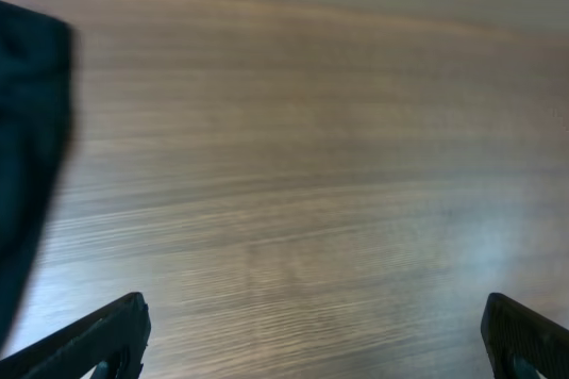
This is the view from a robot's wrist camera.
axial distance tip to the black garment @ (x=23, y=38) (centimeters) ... 24.1
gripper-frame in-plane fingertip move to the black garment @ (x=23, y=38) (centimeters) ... 24.7 to the left and 5.8 up
